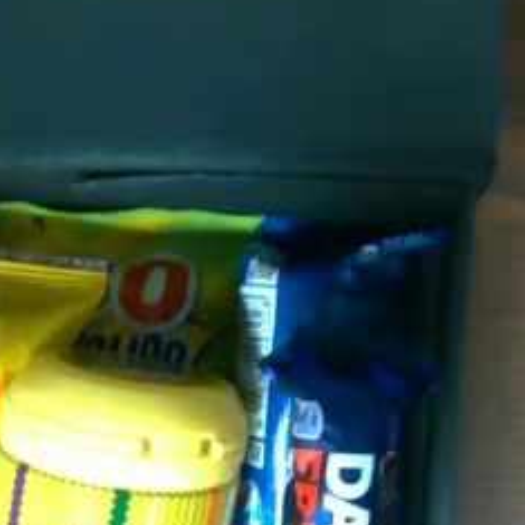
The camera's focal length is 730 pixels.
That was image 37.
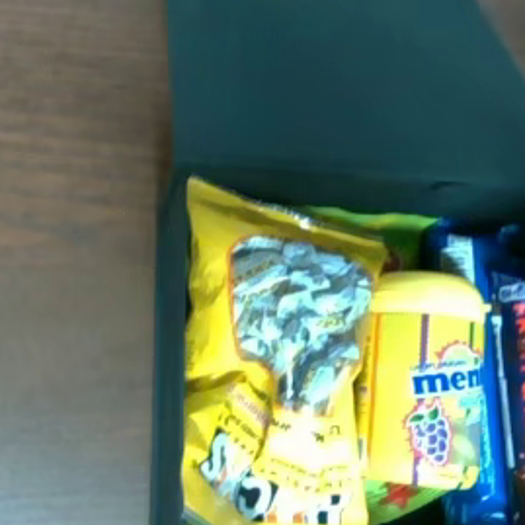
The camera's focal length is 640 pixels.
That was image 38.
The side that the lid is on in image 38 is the right.
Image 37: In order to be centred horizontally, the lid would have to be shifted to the right.
